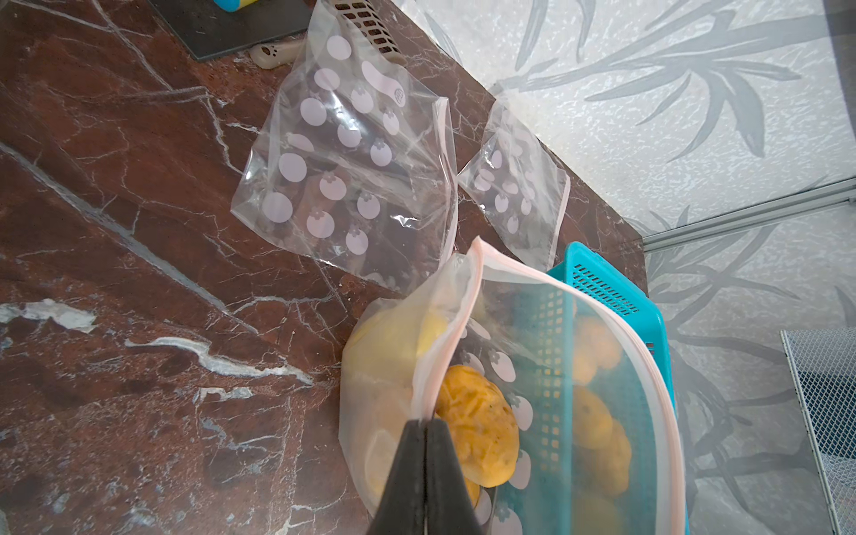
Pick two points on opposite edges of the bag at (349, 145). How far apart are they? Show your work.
True size ≈ 21.7 cm
Edge pixels: (271, 110), (456, 193)
Size in pixels = √((456 - 271)² + (193 - 110)²) = 203 px
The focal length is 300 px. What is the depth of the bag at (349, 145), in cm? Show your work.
Depth = focal length × true size / size in pixels = 300 × 21.7 / 203 = 32.1 cm
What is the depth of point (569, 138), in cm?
60.1
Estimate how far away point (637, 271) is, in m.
0.714
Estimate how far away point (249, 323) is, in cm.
24.0
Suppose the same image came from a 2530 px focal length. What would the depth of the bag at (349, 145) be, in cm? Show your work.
Depth = focal length × true size / size in pixels = 2530 × 21.7 / 203 = 270.4 cm
